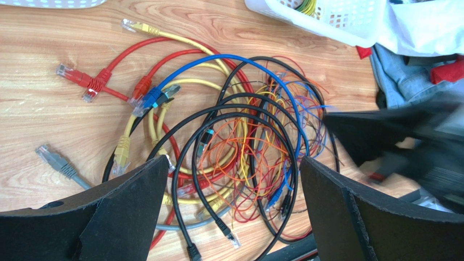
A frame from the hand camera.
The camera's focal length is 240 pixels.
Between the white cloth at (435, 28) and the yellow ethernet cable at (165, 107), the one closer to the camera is the yellow ethernet cable.
